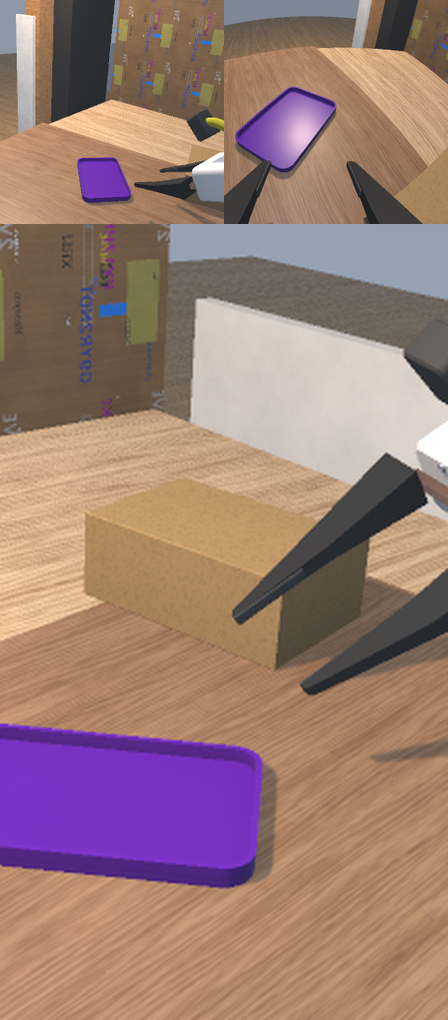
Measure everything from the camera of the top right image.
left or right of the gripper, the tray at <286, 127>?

left

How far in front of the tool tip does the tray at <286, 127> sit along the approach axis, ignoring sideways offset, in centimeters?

9.8 centimeters

